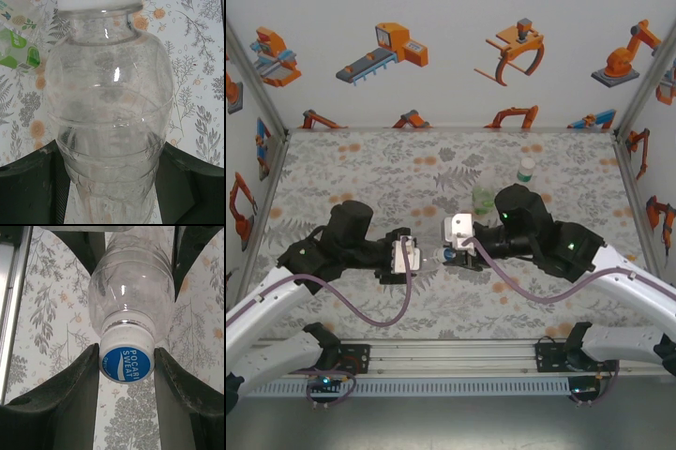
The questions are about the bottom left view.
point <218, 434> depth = 2.0 inches
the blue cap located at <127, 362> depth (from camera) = 5.4 inches
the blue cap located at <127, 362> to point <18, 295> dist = 12.9 inches
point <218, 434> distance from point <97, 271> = 5.7 inches
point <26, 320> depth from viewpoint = 16.3 inches
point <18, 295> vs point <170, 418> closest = point <170, 418>
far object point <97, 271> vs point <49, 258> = point <49, 258>
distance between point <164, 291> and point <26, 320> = 11.4 inches
